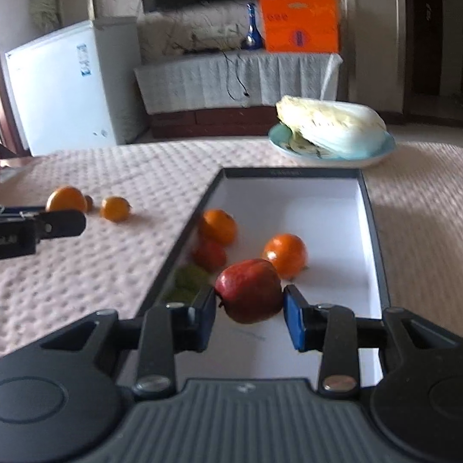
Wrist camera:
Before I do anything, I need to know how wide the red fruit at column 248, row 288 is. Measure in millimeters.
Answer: approx. 27 mm
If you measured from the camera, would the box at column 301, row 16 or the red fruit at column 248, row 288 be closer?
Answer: the red fruit
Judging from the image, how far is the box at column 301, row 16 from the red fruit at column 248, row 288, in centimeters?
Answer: approx. 169 cm
